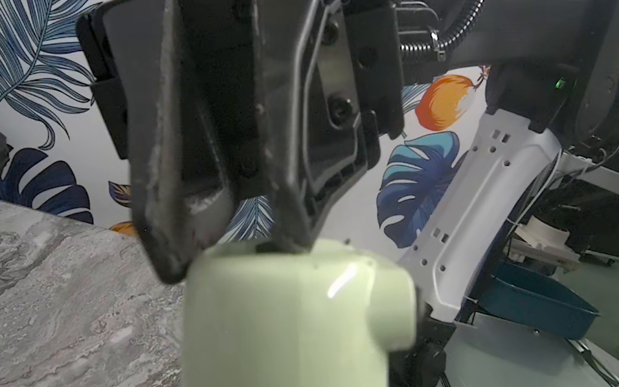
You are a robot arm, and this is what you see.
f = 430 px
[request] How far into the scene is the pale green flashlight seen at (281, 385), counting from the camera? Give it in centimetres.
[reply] 6.8
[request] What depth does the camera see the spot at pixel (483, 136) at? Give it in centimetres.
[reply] 42.7
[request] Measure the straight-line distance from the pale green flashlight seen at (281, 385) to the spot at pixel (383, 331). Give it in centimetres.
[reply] 2.0
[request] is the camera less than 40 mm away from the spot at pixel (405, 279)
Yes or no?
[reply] No.
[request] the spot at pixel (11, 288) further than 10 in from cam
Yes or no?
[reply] Yes.
